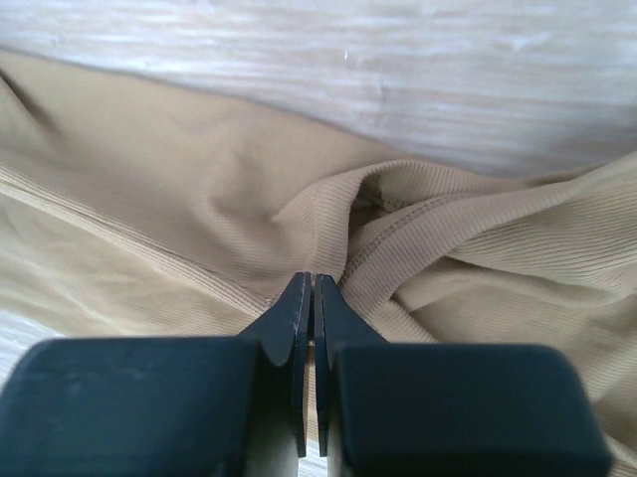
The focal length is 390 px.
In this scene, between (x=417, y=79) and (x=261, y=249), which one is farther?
(x=261, y=249)

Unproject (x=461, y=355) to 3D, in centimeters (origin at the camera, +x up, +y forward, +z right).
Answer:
(-1.0, 3.4, 1.2)

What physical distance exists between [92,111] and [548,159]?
0.24 m

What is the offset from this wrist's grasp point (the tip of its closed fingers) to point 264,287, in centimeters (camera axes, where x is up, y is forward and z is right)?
(-0.6, 4.1, -2.4)

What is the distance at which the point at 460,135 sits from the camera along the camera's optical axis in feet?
0.54

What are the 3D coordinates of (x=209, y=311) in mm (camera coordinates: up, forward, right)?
(-41, 216, -61)

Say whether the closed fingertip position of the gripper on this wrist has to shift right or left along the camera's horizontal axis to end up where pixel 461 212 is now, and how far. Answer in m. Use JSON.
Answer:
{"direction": "right", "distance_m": 0.056}

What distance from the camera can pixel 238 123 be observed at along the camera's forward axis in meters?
0.19

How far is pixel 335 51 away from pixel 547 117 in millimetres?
94

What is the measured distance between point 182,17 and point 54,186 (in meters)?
0.12

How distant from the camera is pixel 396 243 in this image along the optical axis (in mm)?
156

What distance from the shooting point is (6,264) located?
0.840ft

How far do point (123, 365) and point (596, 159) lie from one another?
0.579ft

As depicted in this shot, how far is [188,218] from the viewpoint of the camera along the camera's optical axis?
0.682ft

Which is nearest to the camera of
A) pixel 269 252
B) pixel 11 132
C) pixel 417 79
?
pixel 417 79

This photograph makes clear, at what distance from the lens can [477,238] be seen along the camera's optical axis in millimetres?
151

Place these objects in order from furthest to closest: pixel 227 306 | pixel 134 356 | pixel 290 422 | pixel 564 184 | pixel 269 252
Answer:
1. pixel 227 306
2. pixel 269 252
3. pixel 564 184
4. pixel 290 422
5. pixel 134 356

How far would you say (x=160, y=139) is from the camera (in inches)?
8.35

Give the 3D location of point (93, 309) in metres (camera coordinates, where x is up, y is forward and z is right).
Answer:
(-0.044, 0.238, -0.140)

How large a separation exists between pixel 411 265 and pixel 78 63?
21.8 cm

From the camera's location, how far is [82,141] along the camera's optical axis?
22.9 cm

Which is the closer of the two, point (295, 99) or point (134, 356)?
point (134, 356)

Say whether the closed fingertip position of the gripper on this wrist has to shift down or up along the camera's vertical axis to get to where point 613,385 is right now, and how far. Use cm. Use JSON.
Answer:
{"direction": "down", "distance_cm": 4.2}

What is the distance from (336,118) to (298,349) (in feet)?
0.42

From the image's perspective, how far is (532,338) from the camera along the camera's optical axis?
0.16 meters

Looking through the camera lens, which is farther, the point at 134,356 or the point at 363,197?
the point at 363,197

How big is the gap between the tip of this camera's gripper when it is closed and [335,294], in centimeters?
3.1
